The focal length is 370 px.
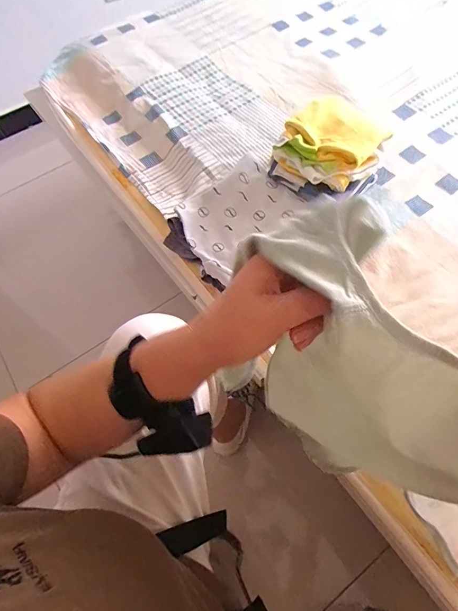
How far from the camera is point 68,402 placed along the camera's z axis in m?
0.343

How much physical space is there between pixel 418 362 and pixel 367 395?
0.050 metres

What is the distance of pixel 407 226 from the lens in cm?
57.0

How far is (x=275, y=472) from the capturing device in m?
1.239

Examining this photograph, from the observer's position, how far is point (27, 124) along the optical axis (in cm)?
165.6

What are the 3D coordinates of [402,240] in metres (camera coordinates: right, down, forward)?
(0.264, -0.098, 0.554)

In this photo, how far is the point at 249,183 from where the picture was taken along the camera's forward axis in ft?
2.031

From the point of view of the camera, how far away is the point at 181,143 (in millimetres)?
720

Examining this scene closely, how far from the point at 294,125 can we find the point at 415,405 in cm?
45.5

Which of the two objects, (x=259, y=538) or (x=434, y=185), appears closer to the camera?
(x=434, y=185)

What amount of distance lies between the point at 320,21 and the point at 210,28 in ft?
0.838

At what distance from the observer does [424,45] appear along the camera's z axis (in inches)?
31.54

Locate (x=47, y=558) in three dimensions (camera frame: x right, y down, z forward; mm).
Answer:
(-108, 152, 220)

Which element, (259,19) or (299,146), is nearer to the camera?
(299,146)

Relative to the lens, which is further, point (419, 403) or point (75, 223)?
point (75, 223)

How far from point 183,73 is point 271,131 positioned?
0.254 metres

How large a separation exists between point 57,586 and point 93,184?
1.462 metres

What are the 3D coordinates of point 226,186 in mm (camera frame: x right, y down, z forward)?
(-3, -195, 621)

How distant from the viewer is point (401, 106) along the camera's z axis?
0.712 m

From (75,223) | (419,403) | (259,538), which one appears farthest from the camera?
(75,223)

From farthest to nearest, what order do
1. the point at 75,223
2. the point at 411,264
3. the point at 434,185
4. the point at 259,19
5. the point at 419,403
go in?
the point at 75,223
the point at 259,19
the point at 434,185
the point at 411,264
the point at 419,403

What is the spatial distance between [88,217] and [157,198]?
87.8cm

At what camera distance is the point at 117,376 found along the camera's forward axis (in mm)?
310
